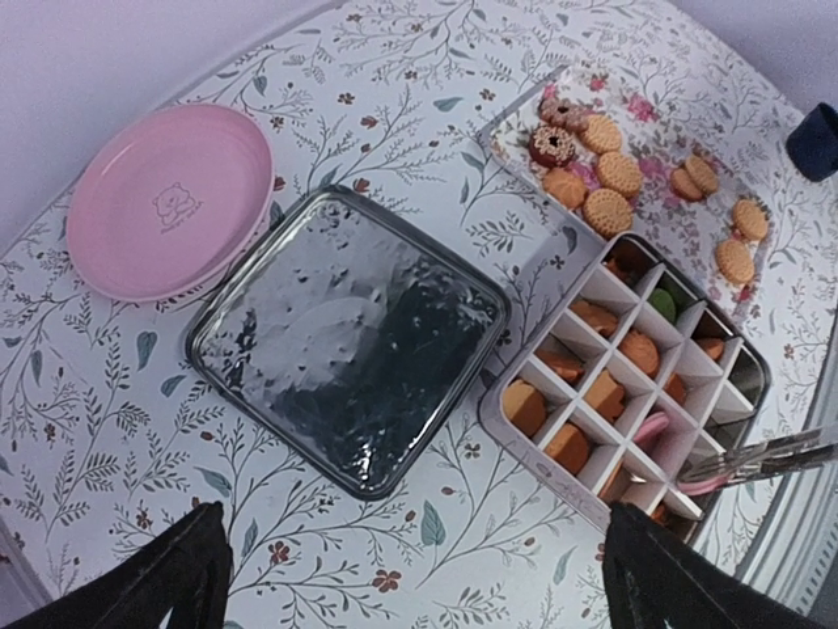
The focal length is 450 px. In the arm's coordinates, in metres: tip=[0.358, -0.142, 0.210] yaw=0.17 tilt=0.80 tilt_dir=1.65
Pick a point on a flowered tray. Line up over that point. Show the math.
Flowered tray: pixel (685, 229)
Spot straight below the gripper: (390, 488)
Offset right in the picture ≈ 0.281 m
Offset up in the picture ≈ 0.217 m
Picture right, in the arm's axes = (cos(yaw), sin(yaw)) = (cos(0.17), sin(0.17)) = (0.986, 0.169)
Picture up, in the arm's axes = (-sin(yaw), cos(yaw)) = (-0.169, 0.986)
Move = offset right * picture right + offset up * picture up = 0.281 * (0.986, 0.169) + 0.217 * (-0.169, 0.986) = (0.240, 0.261) m
Goal = tip + move = (0.358, -0.142) + (0.240, 0.261) = (0.598, 0.119) m
Distance to move = sqrt(0.240^2 + 0.261^2) = 0.355 m
Lined up already (within 0.02 m)? 0.355 >= 0.02, so no
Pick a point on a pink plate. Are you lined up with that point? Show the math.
Pink plate: pixel (173, 197)
Spot straight below the gripper: (390, 488)
Offset right in the picture ≈ -0.195 m
Offset up in the picture ≈ 0.225 m
Picture right, in the arm's axes = (cos(yaw), sin(yaw)) = (cos(0.17), sin(0.17)) = (0.986, 0.169)
Picture up, in the arm's axes = (-sin(yaw), cos(yaw)) = (-0.169, 0.986)
Move = offset right * picture right + offset up * picture up = -0.195 * (0.986, 0.169) + 0.225 * (-0.169, 0.986) = (-0.230, 0.189) m
Goal = tip + move = (0.358, -0.142) + (-0.230, 0.189) = (0.128, 0.047) m
Distance to move = sqrt((-0.230)^2 + 0.189^2) = 0.298 m
Lined up (within 0.02 m)? 0.298 >= 0.02, so no
